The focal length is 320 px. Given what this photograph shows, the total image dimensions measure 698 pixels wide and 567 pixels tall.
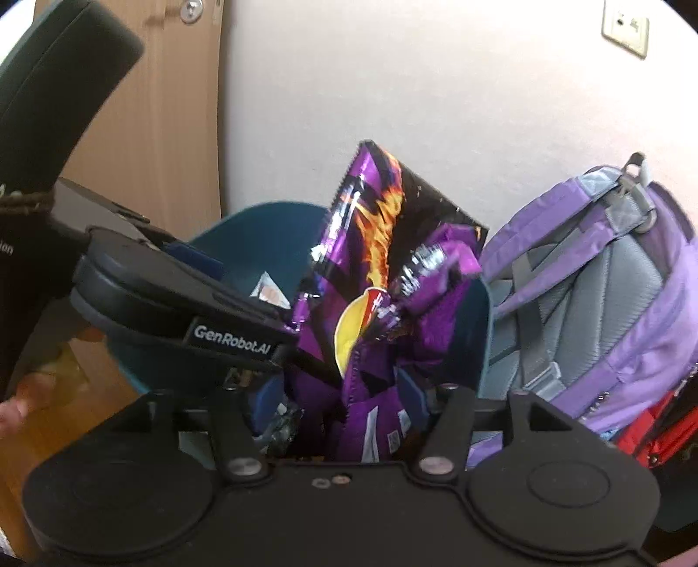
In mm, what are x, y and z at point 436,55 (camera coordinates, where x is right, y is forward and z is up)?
(143, 390, 377)

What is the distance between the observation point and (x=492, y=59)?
0.355 meters

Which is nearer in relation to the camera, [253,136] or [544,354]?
[544,354]

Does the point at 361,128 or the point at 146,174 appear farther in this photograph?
the point at 146,174

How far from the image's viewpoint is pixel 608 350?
209mm

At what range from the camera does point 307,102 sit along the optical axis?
0.528 metres

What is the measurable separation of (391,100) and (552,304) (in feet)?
1.321

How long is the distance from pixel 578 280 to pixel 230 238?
1.098 ft

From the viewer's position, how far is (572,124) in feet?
1.145

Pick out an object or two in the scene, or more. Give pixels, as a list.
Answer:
- purple chip bag [384,279]

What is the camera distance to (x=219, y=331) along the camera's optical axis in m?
0.100

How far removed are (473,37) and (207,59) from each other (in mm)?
467

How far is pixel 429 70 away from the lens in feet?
1.348

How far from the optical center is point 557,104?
0.345 m

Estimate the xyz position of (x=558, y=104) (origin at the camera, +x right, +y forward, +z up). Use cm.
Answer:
(31.9, 34.5, 28.8)

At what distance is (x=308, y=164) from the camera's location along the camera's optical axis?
23.81 inches

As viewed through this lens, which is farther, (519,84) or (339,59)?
(339,59)

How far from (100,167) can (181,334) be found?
0.886m
